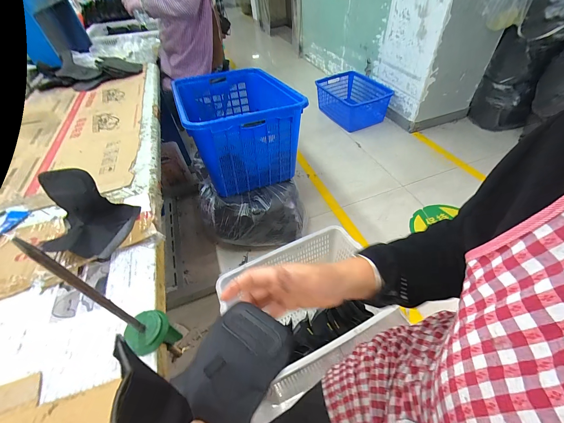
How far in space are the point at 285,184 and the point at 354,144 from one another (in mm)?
968

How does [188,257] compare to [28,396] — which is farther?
[188,257]

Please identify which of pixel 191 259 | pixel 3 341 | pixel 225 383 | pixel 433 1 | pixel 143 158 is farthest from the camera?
pixel 433 1

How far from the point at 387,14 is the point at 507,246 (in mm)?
2233

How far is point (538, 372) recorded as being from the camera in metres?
0.154

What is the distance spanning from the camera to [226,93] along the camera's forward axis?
5.028ft

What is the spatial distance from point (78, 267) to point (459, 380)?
1.892 ft

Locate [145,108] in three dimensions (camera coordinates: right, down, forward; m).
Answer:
(-0.499, -0.375, 0.921)

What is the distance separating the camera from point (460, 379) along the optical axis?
0.632 ft

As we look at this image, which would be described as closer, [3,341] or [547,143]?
[547,143]

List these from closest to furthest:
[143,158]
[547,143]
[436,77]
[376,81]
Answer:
[547,143] < [143,158] < [436,77] < [376,81]

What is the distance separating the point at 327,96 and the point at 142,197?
2104 mm

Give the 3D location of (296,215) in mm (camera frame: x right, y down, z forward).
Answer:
(72, 21, 1246)

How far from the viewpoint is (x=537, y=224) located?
18.3cm

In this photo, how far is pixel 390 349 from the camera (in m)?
0.417

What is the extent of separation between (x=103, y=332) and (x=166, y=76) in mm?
1534

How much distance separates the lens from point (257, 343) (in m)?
0.260

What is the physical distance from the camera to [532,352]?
163 mm

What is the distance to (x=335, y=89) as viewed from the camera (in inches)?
91.20

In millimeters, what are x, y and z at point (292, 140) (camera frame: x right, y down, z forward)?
(49, -320, 1133)

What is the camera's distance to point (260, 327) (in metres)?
0.274

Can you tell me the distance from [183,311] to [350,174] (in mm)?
1269

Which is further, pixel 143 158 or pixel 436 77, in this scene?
pixel 436 77
